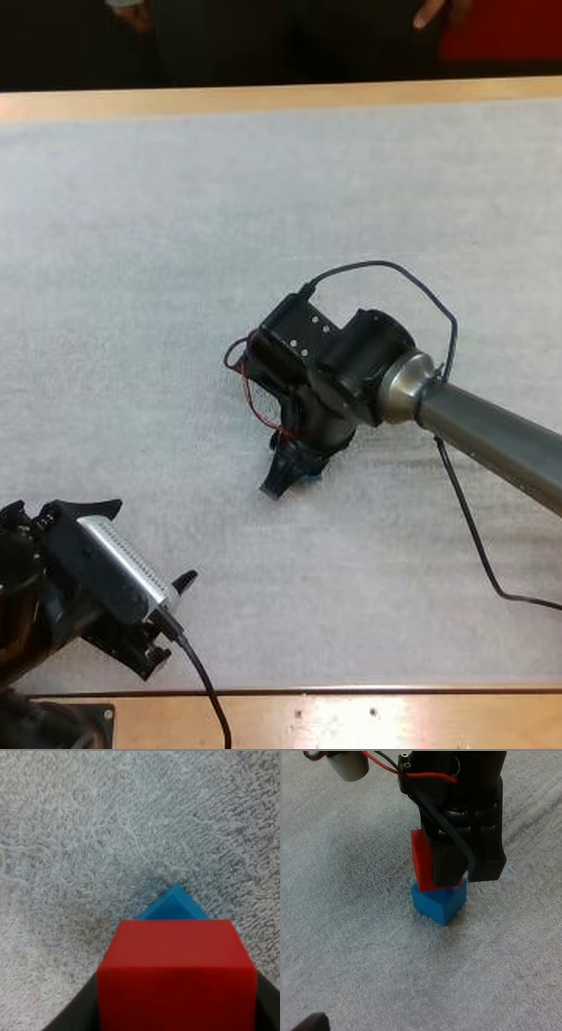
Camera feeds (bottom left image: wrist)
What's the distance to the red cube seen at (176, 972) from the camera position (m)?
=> 0.086
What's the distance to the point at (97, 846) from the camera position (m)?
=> 0.183
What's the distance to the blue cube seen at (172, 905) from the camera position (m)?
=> 0.146
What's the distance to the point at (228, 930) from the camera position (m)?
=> 0.111
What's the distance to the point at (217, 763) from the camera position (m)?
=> 0.172
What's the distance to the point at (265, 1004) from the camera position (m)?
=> 0.081
